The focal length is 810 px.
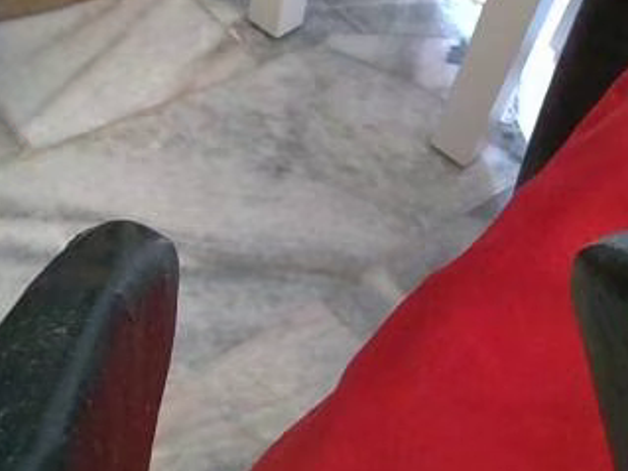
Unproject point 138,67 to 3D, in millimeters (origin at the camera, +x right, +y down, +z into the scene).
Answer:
(-196, -188, 890)

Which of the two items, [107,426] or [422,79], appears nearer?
[107,426]

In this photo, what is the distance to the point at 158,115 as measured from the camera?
854mm

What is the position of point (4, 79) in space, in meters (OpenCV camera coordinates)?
(-0.329, -0.166, 0.845)

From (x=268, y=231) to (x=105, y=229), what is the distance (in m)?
0.68

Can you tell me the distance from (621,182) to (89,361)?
259 mm

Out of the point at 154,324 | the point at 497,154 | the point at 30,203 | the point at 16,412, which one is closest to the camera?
the point at 16,412

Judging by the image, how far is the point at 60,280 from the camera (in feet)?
0.27

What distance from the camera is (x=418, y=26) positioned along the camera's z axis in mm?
1021

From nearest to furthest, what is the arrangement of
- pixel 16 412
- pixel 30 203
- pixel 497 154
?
pixel 16 412 < pixel 30 203 < pixel 497 154

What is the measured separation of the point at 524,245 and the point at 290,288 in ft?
1.47

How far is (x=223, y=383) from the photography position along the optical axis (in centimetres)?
67.6

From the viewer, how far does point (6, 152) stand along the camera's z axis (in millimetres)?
790

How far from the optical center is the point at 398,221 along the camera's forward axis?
0.81 m

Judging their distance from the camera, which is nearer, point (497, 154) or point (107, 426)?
point (107, 426)

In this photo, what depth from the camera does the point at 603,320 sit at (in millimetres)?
93

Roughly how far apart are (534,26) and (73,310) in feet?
2.40

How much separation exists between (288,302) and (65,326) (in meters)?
0.66

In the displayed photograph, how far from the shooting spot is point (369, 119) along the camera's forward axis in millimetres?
900

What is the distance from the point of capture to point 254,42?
94.8 cm

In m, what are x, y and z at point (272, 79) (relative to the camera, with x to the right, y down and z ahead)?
(-0.047, -0.179, 0.913)

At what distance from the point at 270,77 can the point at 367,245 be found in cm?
25.1
